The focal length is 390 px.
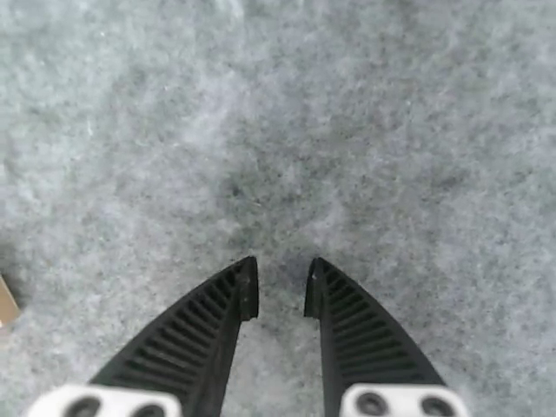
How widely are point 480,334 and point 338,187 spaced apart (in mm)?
69

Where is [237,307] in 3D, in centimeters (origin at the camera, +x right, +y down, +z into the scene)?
(-1.0, 2.9, 10.8)

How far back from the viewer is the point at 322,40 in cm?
12.1

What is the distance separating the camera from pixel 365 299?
0.10 m

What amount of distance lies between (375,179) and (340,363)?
6.3 cm

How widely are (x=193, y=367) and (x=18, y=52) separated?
11.1 centimetres

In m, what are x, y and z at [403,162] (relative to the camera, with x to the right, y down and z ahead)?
(0.041, -0.013, 0.125)

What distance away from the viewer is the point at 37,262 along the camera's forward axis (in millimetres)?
133

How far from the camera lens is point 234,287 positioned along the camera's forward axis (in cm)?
10.9

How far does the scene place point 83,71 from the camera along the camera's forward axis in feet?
0.41

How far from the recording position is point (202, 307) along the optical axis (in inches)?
3.97

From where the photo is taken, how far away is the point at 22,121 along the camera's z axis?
0.417 ft

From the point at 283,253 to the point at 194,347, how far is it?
50 millimetres

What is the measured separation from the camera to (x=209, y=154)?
126 millimetres

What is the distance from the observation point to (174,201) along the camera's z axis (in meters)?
0.13

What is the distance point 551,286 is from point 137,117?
0.474 feet

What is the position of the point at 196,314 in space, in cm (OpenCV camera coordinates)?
(-1.9, 2.8, 9.9)

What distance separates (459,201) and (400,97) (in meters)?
0.04
